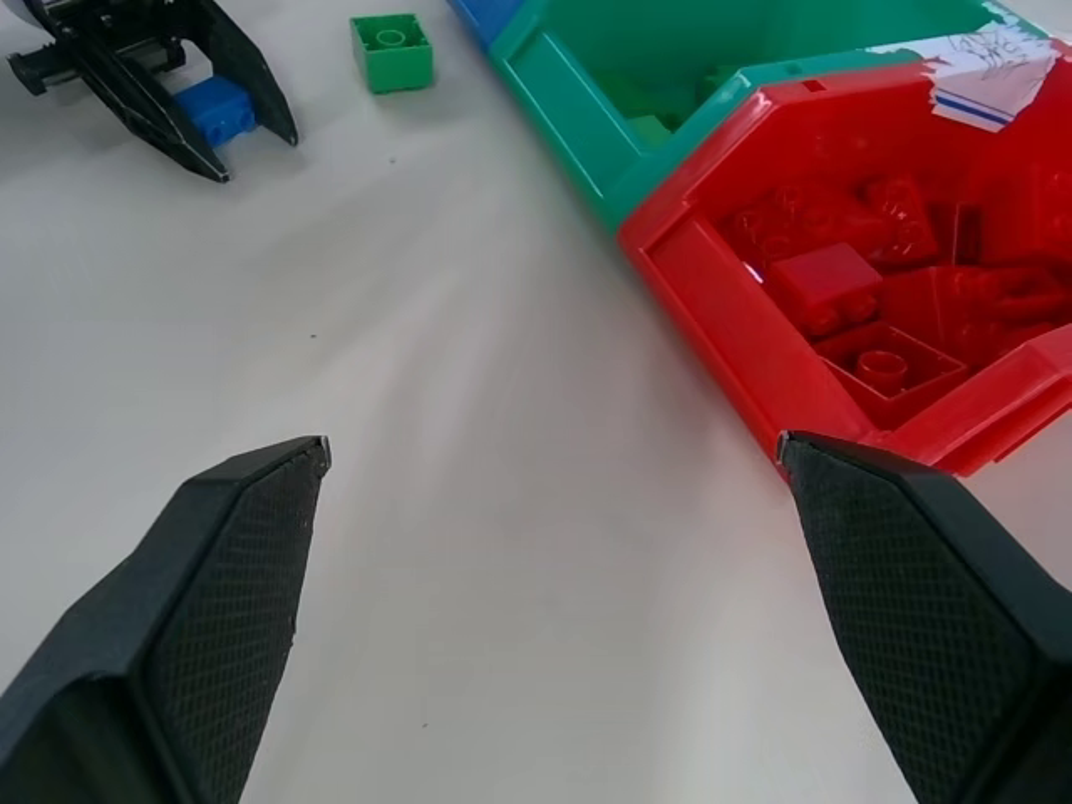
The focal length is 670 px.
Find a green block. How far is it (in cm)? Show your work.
Location: (392, 51)
Edges: (356, 56), (432, 48)
Apparent size = √((432 - 356)² + (56 - 48)²) = 76 px
Physical size ≈ 3.4 cm
Depth = focal length × physical size / apparent size = 670 × 3.4 / 76 = 30.0 cm
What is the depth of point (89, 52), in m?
0.245
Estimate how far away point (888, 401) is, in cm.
17.6
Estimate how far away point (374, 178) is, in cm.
27.0
